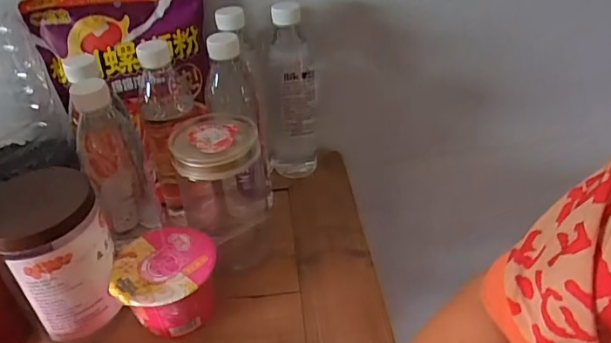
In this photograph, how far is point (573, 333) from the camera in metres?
0.28

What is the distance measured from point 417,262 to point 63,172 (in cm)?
69.1

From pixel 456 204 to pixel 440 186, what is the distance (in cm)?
6.5

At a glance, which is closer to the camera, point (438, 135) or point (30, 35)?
point (30, 35)

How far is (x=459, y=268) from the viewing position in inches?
39.45

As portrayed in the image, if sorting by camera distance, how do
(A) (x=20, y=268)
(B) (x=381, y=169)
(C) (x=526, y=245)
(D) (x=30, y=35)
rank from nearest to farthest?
(C) (x=526, y=245) < (A) (x=20, y=268) < (D) (x=30, y=35) < (B) (x=381, y=169)

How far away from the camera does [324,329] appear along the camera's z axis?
1.586ft

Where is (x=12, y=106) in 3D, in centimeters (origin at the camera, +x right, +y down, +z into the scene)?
(-36.2, -8.0, 60.5)

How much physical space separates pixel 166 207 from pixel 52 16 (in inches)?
9.84

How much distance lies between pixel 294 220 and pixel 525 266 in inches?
12.38

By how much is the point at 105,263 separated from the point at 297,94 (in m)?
0.31

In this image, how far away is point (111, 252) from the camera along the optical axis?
0.47 metres

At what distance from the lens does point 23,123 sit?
62.4 centimetres

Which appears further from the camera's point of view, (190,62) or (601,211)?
(190,62)

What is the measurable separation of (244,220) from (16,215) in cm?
23.2

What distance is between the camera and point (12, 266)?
0.41 meters

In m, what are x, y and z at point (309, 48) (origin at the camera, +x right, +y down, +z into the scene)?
(0.005, -0.146, 0.592)

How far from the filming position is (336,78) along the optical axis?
657mm

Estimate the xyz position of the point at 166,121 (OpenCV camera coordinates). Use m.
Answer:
(-0.150, -0.054, 0.538)

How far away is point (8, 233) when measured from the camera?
442 mm

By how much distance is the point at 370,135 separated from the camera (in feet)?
2.46

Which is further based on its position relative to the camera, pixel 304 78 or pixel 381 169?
pixel 381 169

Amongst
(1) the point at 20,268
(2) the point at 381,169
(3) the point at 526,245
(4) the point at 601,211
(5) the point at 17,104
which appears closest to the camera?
(4) the point at 601,211
